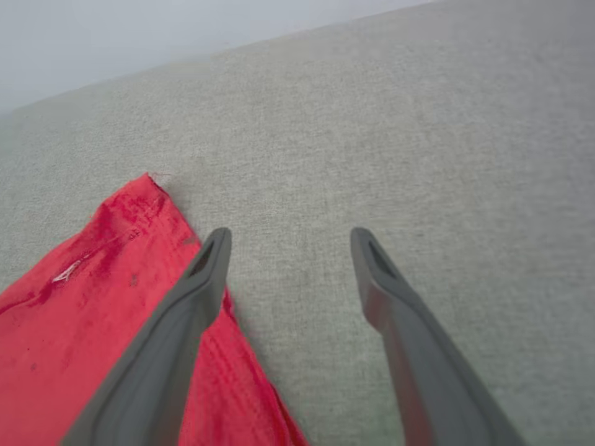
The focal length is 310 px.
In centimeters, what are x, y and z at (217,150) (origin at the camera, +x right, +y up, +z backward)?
(-5.8, 5.3, -21.7)

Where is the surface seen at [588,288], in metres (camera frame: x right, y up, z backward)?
(0.127, -0.029, -0.131)

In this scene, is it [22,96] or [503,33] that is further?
[22,96]

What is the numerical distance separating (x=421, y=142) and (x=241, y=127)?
12.7cm

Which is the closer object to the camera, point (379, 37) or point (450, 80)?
point (450, 80)

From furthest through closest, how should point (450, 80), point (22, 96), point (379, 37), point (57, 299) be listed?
point (22, 96)
point (379, 37)
point (450, 80)
point (57, 299)

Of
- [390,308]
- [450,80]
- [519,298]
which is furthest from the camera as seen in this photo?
[450,80]

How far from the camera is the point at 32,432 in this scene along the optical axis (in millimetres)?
136

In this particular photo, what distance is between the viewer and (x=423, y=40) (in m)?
0.249

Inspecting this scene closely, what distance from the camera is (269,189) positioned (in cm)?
18.8

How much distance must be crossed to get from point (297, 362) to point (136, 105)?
0.276 m

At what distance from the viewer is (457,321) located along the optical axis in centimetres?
13.4

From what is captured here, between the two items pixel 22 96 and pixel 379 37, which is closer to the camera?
pixel 379 37

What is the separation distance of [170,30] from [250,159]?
38.5 cm

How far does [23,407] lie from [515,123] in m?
0.315

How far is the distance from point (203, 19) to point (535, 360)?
1.748 feet

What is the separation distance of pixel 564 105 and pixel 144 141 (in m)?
0.297

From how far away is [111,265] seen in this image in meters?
0.175

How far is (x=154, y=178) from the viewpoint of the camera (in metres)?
0.215

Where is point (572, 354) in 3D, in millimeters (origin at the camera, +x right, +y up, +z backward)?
(111, -53, -121)

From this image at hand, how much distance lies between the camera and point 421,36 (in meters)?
0.252

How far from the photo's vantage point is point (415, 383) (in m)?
0.063

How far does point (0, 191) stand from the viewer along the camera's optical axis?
25.3 cm
